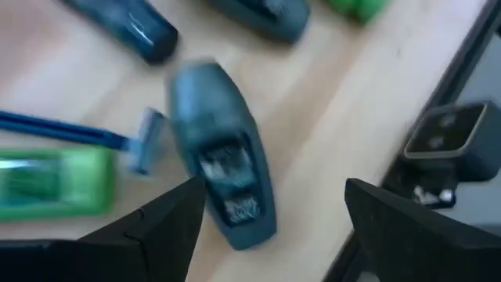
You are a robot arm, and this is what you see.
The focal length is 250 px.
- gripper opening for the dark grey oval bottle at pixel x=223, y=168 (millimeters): 41
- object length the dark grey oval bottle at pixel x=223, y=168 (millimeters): 105
